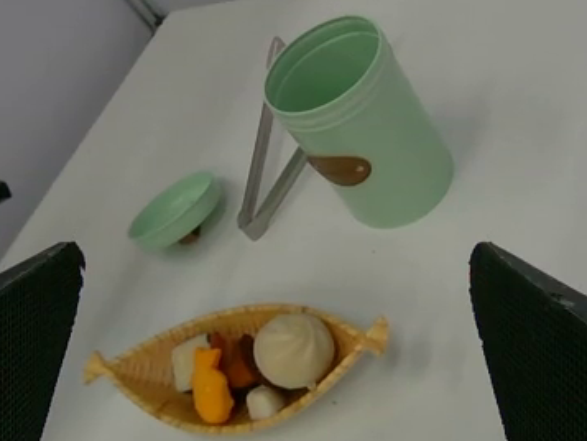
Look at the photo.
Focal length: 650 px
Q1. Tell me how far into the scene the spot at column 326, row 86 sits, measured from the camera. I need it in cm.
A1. 54.7 cm

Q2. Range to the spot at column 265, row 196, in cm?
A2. 67.5 cm

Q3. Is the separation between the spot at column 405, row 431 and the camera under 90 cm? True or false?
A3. True

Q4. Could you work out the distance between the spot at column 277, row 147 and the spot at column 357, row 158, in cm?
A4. 22.3 cm

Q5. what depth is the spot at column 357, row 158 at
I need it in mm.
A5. 499 mm

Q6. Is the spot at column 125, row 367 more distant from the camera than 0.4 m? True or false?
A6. True

